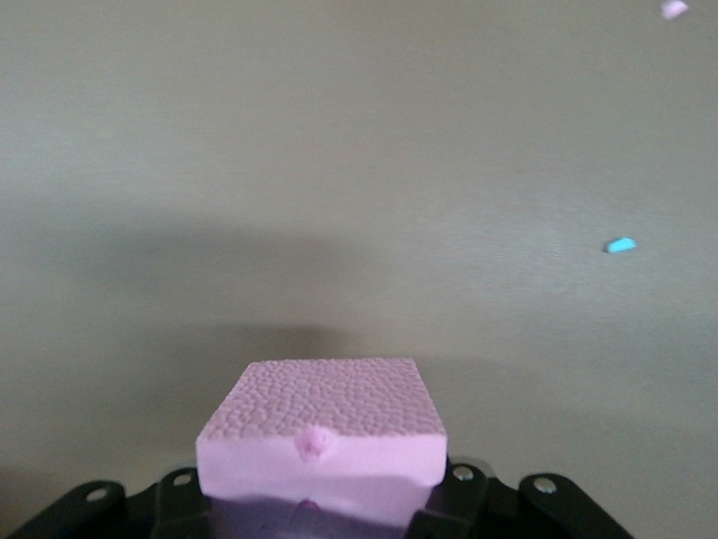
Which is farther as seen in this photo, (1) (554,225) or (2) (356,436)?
(1) (554,225)

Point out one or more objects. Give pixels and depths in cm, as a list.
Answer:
- pale pink cube (323, 434): 10.4 cm

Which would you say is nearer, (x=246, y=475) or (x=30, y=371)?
(x=246, y=475)

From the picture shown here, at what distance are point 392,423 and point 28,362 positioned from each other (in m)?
0.215

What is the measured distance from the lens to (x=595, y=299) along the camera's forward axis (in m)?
0.221

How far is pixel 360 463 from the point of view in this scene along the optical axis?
102mm

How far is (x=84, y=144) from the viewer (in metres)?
0.218

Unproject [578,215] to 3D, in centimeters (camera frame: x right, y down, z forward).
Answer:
(11.0, -2.8, 21.8)

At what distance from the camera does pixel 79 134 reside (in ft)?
0.715

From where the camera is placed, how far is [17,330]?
0.733ft

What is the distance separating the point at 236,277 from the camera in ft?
0.726

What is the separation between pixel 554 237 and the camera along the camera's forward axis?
21.9 cm

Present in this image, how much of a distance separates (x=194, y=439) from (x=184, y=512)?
0.139 m

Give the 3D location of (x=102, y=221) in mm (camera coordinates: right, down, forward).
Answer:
(-132, -25, 220)

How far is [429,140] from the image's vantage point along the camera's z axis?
0.712 feet

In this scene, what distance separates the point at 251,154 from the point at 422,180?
8.7 centimetres

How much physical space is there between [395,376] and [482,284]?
0.100 m
